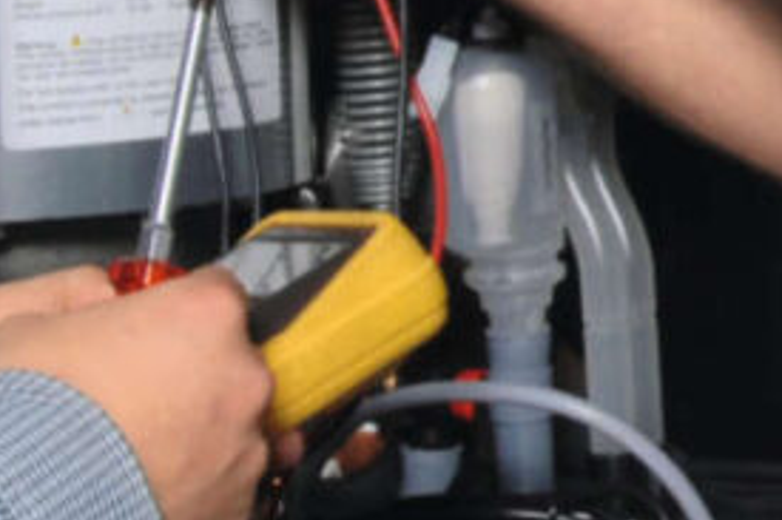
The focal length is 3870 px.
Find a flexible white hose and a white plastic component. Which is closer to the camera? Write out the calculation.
Flexible white hose: at (621, 433), depth ≈ 167.0 cm
White plastic component: at (609, 260), depth ≈ 198.4 cm
Depths: 167.0 < 198.4
Closer: flexible white hose
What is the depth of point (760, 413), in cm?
202.8
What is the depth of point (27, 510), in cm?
143.1
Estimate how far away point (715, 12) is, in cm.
197.9
